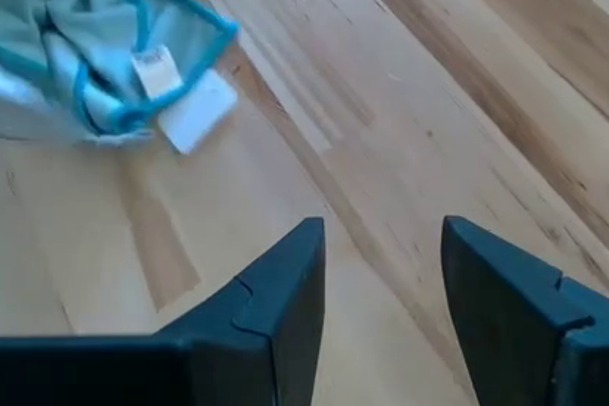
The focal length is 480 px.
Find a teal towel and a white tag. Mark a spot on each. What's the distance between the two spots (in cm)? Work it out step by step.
Teal towel: at (62, 24), depth: about 30.1 cm
White tag: at (153, 65), depth: about 30.8 cm
Gap in the image plane: about 6.1 cm
Depth gap = 30.8 - 30.1 = 0.7 cm
Straight-line distance = sqrt(gap in the image plane^2 + depth gap^2) = sqrt(6.1^2 + 0.7^2) = 6.1 cm
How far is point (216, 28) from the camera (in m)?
0.32
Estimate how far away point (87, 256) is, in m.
0.29
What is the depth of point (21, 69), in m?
0.28
